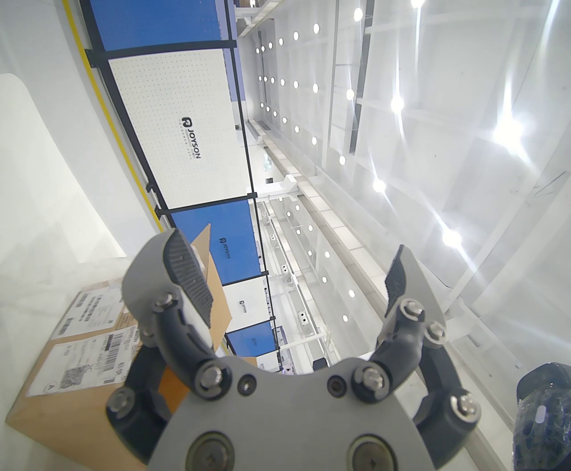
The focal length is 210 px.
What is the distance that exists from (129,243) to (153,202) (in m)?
0.795

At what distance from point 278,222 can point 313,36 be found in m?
6.598

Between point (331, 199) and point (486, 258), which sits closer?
point (486, 258)

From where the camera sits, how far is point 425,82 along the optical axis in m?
4.021

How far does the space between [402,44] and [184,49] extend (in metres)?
4.866

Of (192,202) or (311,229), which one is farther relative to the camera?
(311,229)

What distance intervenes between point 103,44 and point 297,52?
8.263 metres

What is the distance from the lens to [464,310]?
404.1 centimetres

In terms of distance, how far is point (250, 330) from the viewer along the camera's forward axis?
15.018 ft

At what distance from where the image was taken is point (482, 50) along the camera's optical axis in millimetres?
2969

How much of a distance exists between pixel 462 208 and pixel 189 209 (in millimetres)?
4768

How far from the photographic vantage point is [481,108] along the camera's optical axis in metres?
3.250

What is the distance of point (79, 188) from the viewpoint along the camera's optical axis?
0.405 m

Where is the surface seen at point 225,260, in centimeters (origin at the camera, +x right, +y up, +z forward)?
(-100.4, -38.0, 324.4)

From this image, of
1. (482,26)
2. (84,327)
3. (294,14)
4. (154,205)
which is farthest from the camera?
(294,14)

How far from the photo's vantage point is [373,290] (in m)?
6.023

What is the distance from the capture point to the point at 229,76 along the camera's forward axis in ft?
6.273

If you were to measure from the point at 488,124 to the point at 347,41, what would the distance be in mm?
4644

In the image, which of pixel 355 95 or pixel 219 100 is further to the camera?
pixel 355 95

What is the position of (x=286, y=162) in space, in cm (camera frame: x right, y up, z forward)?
(-19.4, 333.1, 966.6)

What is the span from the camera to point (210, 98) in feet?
6.440

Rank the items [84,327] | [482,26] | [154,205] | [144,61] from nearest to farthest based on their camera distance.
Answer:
[84,327]
[144,61]
[154,205]
[482,26]

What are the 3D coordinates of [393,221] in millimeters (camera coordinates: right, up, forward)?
(2767, 399, 5733)
